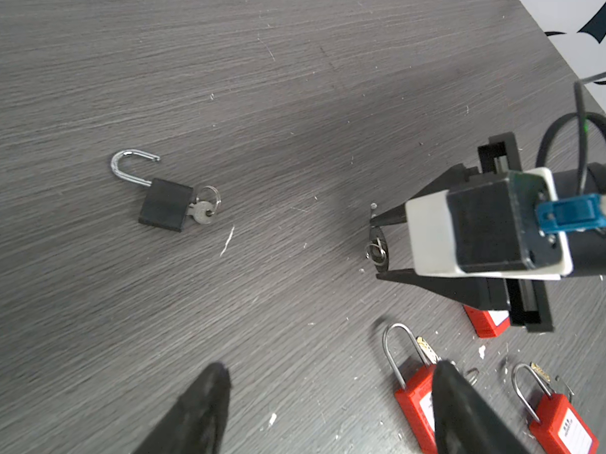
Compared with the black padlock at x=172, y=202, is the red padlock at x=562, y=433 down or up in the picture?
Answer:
down
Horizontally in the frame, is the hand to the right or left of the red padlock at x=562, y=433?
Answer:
left
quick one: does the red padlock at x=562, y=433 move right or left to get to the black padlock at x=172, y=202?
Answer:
left
